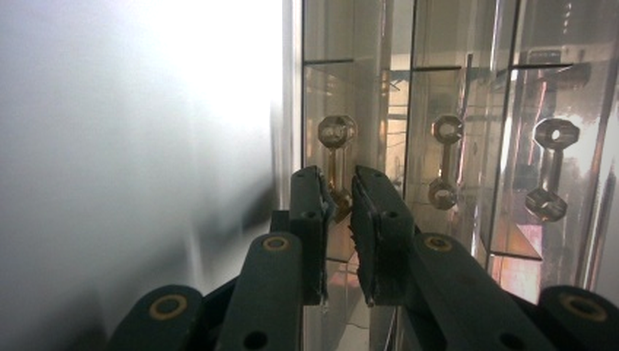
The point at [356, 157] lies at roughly 12.2 cm from the camera.
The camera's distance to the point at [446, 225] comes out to 11.8 cm.
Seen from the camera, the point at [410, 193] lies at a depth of 12.1 cm.
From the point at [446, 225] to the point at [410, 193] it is 1.7 cm.
